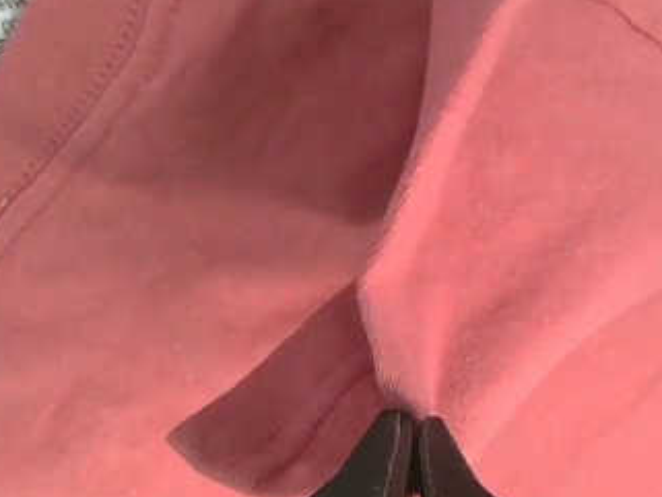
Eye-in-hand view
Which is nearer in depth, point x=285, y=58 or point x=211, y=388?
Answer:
point x=285, y=58
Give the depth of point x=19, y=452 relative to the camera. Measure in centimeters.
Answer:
23.4
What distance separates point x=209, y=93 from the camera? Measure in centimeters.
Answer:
20.8
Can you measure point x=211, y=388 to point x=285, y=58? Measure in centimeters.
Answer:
10.0
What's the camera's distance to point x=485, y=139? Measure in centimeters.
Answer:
23.3
